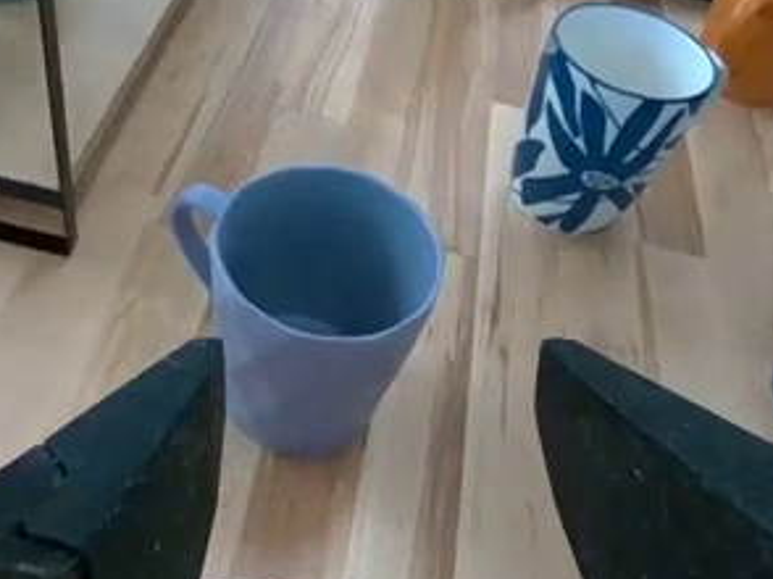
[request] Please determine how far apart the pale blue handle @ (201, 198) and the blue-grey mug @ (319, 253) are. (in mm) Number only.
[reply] 58
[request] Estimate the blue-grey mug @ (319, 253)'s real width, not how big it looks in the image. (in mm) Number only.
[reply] 88
